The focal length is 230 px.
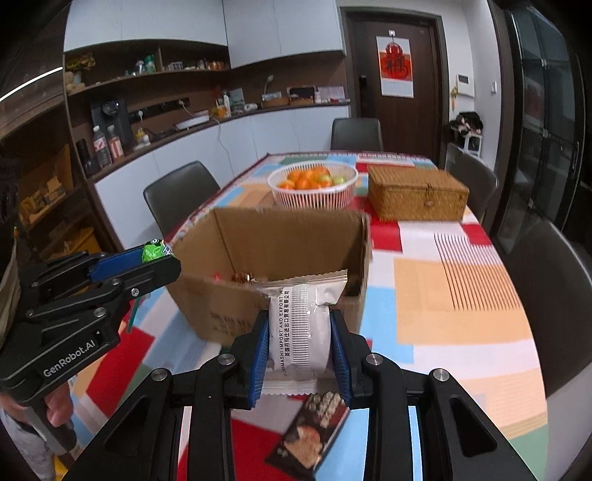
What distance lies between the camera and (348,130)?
4.768 feet

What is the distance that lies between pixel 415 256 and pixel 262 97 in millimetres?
2123

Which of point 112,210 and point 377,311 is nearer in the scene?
point 377,311

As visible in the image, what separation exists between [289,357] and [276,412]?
19.6 centimetres

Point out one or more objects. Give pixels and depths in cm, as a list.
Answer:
- white snack packet (302,326): 9.6 cm
- dark biscuit packet (309,433): 18.9 cm
- box (289,237): 31.8 cm
- colourful tablecloth (444,289): 33.3 cm
- lollipop (154,252): 12.3 cm

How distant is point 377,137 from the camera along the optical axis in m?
1.410

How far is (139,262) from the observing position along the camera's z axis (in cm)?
13.1

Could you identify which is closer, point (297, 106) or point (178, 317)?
point (178, 317)

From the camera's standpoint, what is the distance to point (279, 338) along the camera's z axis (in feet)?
0.312

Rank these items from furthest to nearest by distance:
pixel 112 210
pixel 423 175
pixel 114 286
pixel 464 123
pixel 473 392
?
pixel 464 123
pixel 112 210
pixel 423 175
pixel 473 392
pixel 114 286

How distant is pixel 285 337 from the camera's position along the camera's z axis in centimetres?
9.5

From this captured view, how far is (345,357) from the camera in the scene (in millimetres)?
79

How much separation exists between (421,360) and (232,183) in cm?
84.2

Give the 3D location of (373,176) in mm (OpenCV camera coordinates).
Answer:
(179, -188, 506)

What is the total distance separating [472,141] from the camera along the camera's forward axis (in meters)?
1.349

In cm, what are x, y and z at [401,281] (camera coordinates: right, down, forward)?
(17.5, 4.6, 36.3)

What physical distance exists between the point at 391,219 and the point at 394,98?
1.997 meters

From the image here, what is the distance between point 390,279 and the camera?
1.216 ft
